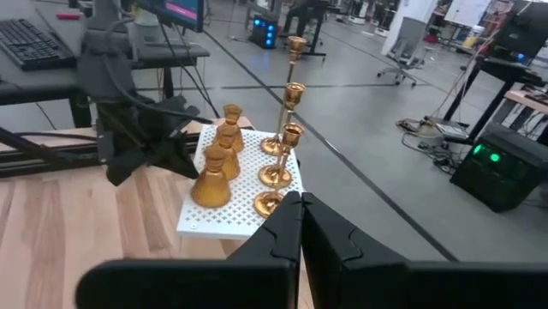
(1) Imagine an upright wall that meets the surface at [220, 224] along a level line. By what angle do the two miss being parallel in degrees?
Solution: 89°
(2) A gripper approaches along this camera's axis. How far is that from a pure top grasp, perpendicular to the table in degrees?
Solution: 56°
